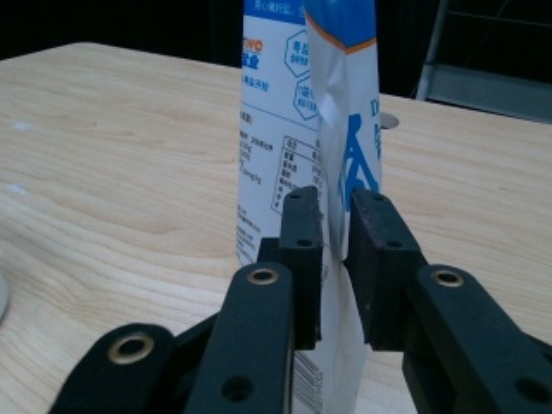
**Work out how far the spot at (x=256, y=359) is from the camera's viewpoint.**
Approximately 52 mm.

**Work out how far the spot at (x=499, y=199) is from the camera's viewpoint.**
Approximately 284 mm.

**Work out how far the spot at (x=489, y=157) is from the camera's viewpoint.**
Approximately 338 mm.

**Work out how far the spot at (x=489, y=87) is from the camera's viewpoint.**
Approximately 1379 mm.

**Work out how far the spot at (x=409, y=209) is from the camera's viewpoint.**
Approximately 275 mm.

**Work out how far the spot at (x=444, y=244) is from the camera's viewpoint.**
Approximately 244 mm.

